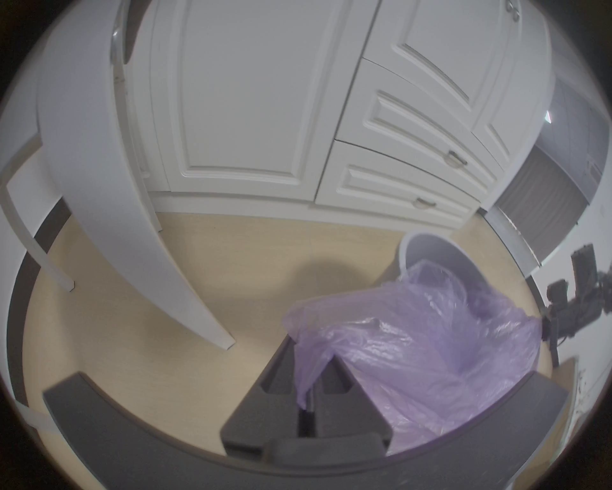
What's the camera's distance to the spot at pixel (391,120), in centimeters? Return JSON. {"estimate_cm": 29.3}
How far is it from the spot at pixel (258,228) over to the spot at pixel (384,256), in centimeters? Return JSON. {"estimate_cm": 41.1}
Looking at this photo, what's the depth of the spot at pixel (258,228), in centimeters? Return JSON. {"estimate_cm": 46.4}
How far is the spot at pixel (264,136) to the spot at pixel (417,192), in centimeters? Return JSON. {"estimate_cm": 48.3}
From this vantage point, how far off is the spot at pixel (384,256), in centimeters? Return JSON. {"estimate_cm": 51.5}
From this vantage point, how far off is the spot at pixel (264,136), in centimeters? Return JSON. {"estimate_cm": 30.7}
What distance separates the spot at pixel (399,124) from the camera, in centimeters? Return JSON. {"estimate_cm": 30.0}
